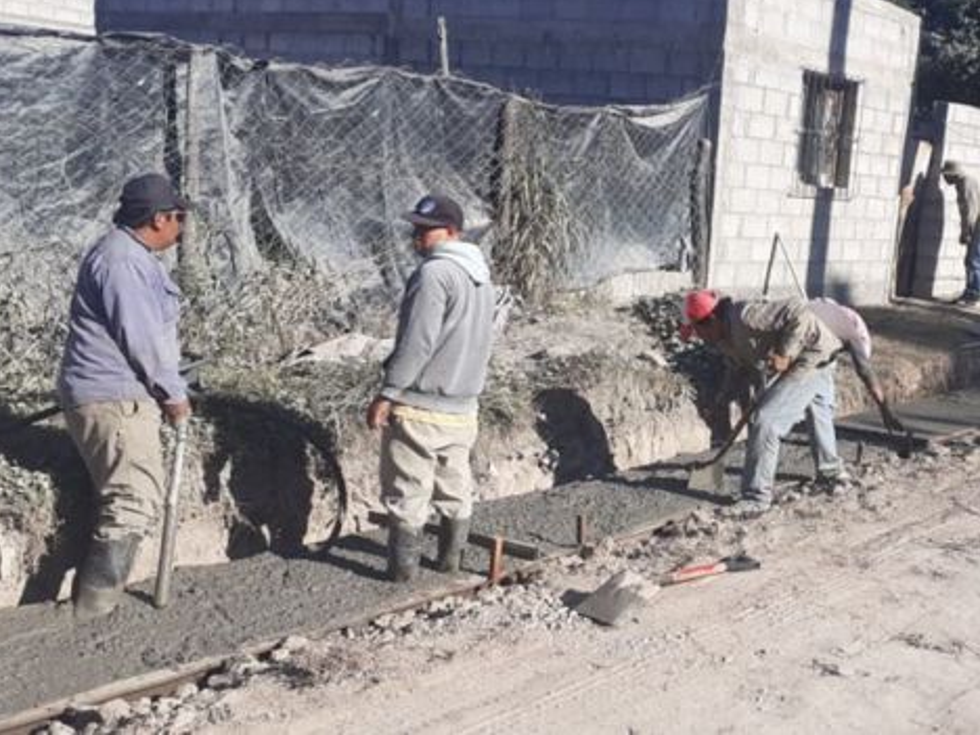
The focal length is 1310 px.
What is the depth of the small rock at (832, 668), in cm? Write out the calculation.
Edge pixels: (812, 668), (852, 672)
True span ≈ 15.2 cm
Span in the image = √((852 - 812)² + (672 - 668)²) = 40 px
Distance from the camera = focal length · true span / span in the image = 1310 · 15.2 / 40 = 497.8 cm
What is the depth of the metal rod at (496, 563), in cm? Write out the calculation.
Edge pixels: (497, 535), (494, 585)
True span ≈ 22.3 cm
Span in the image = √((497 - 494)² + (585 - 535)²) = 50 px
Distance from the camera = focal length · true span / span in the image = 1310 · 22.3 / 50 = 584.3 cm
